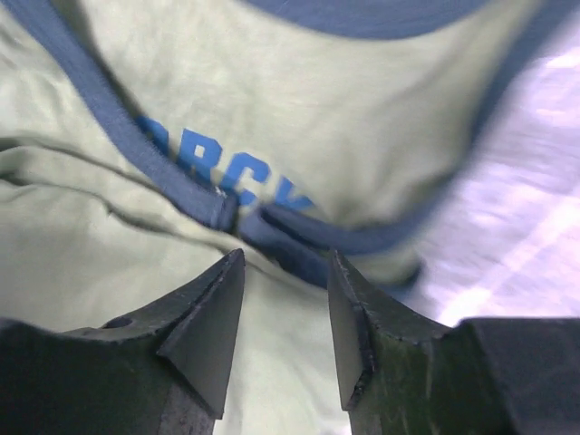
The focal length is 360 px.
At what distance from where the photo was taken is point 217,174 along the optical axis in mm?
179

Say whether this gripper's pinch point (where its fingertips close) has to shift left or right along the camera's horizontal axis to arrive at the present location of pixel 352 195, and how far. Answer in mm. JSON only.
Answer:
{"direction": "right", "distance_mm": 33}

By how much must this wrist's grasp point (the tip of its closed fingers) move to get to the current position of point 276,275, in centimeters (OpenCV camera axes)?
(-0.5, 1.1, 2.8)

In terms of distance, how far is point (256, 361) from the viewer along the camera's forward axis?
0.193 m

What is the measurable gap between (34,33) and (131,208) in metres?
0.088

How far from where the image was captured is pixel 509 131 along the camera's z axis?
0.522 ft

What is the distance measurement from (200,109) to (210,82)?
13mm

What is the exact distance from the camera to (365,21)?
0.494 feet

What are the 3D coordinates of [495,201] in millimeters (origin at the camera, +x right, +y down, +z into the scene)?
(95, -7, 170)

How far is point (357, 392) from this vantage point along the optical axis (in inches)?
3.11

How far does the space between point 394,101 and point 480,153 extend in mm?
47

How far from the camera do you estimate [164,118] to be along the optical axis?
17.3cm

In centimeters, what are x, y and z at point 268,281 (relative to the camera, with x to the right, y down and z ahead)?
(-1.4, 3.3, 17.8)

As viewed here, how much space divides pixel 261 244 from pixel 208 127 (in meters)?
0.062

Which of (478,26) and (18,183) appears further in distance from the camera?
(18,183)

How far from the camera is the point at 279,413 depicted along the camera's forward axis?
0.203 meters

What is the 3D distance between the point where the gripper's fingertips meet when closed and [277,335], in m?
0.060

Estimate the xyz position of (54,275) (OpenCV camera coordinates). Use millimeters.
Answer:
(-129, 32, 188)

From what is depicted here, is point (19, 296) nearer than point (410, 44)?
No

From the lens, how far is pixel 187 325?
7.7cm

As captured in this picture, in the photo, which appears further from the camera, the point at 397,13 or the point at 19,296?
the point at 19,296

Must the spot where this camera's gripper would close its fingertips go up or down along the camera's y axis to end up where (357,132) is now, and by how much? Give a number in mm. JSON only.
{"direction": "up", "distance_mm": 57}

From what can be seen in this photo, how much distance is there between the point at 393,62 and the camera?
0.155 meters

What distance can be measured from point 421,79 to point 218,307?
0.128 meters

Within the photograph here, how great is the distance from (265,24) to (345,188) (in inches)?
3.24
